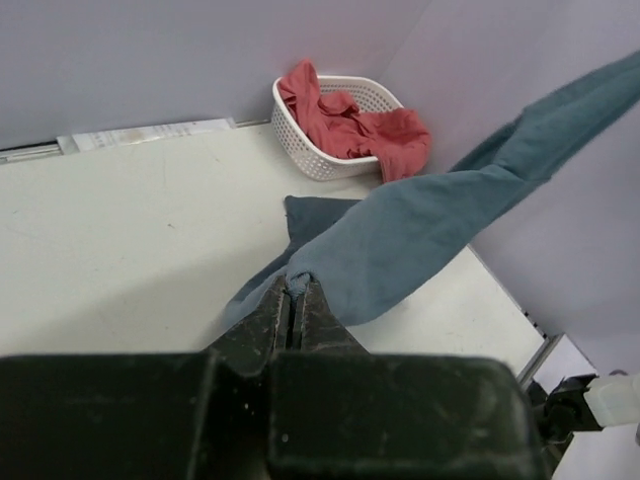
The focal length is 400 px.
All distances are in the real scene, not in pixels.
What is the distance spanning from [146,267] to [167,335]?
0.342ft

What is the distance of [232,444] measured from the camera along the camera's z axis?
54 mm

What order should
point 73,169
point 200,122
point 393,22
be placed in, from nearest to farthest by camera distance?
point 73,169 < point 200,122 < point 393,22

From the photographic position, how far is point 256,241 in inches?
26.14

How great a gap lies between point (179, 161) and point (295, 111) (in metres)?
0.245

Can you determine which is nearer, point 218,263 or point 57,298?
point 57,298

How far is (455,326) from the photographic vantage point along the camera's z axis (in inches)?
29.87

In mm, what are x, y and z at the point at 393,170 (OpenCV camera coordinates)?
(153, -145, 836)

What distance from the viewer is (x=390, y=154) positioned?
0.820 metres

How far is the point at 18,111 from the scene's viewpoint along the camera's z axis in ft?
1.775

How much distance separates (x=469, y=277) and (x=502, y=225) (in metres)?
0.155

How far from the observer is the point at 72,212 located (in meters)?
0.549

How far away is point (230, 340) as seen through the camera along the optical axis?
88 millimetres

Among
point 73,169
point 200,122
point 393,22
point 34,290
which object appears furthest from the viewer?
point 393,22

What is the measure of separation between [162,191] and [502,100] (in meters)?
0.701

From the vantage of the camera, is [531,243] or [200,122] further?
[531,243]

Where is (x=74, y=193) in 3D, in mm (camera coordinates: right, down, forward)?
(-356, -67, 566)

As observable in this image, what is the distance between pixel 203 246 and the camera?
2.009 ft

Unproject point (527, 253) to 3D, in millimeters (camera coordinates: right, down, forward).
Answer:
(461, 30, 888)

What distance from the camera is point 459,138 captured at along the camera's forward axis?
0.923 meters

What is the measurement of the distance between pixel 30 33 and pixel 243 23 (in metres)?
0.303

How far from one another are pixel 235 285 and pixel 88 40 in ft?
1.272
